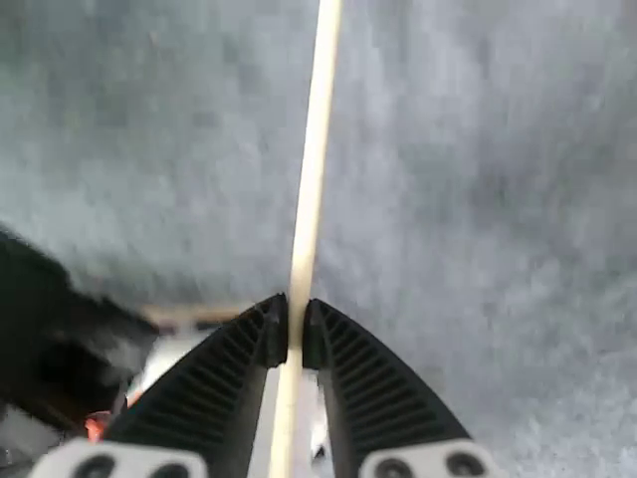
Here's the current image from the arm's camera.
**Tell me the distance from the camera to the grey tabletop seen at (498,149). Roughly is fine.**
17 centimetres.

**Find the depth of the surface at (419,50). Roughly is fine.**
15 centimetres.

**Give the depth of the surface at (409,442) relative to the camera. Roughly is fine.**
8 centimetres.

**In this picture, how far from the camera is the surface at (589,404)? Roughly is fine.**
25 centimetres.

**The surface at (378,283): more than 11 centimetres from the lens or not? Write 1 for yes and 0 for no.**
1

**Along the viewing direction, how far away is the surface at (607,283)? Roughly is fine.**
20 centimetres.

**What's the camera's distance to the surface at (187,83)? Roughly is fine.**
16 centimetres.

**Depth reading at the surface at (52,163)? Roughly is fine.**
18 centimetres.

